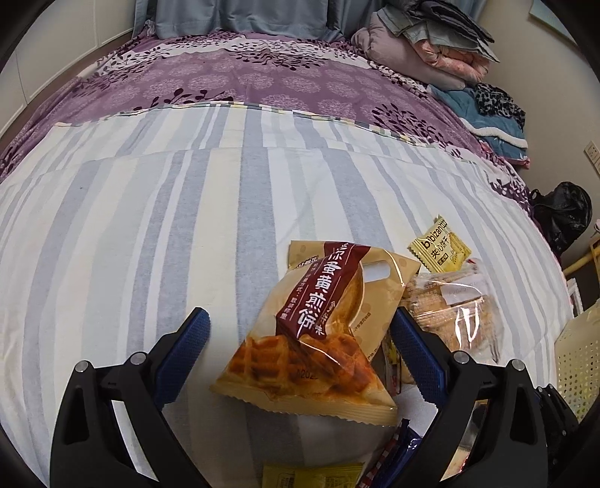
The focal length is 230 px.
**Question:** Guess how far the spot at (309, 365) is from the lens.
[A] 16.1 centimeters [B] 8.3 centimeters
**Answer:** B

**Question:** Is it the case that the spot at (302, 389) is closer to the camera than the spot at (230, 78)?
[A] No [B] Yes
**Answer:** B

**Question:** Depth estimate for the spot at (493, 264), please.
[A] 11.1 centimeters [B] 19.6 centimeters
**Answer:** B

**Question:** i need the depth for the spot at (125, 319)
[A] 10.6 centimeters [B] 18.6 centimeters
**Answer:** A

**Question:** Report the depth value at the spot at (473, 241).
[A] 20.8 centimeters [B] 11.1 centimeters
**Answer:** A

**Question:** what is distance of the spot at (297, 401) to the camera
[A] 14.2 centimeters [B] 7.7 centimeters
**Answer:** B

